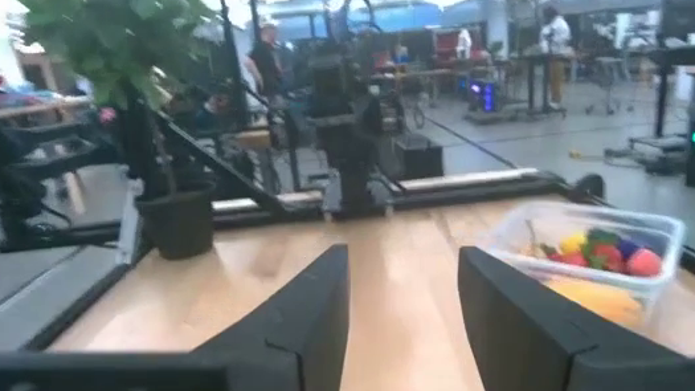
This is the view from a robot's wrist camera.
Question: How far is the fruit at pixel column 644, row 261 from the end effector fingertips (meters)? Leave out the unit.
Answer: 0.418

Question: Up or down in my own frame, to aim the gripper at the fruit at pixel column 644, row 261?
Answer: down

